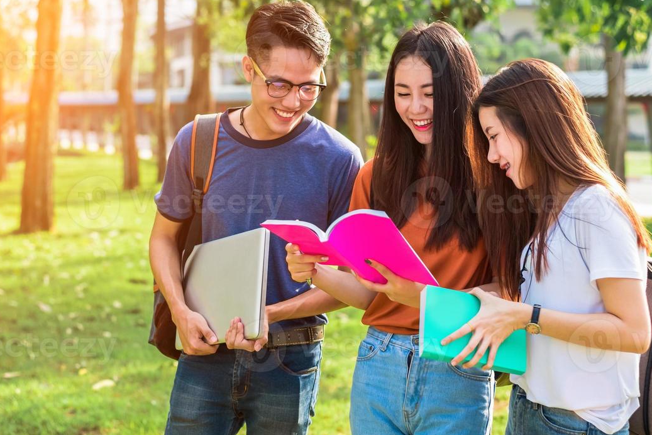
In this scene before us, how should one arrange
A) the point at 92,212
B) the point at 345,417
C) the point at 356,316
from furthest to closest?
the point at 92,212 > the point at 356,316 > the point at 345,417

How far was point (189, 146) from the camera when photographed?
2.66 m

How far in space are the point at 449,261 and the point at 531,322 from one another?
39 centimetres

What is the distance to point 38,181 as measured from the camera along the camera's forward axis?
1321 centimetres

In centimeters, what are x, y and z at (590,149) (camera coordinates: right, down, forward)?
(70, -18, 218)

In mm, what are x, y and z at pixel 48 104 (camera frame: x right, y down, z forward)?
(-4434, -1810, 12969)

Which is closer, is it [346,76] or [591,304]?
[591,304]

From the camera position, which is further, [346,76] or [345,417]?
[346,76]

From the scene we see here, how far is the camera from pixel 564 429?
6.96ft

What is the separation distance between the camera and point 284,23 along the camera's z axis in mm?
2501

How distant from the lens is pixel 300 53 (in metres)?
2.54

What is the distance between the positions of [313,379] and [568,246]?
0.99 meters

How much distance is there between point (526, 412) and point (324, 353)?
479 centimetres

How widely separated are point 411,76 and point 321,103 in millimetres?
12308

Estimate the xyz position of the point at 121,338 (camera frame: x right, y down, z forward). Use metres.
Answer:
(-1.79, 1.06, 7.13)

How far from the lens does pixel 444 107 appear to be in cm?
238

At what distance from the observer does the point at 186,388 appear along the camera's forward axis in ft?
8.42

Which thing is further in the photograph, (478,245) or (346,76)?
(346,76)

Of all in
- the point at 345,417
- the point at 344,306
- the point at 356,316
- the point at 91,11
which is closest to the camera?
the point at 344,306

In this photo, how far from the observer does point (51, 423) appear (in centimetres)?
505

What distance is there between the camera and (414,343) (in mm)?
2342

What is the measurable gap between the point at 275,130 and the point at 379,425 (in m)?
0.96

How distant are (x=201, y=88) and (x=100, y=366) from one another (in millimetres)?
16358
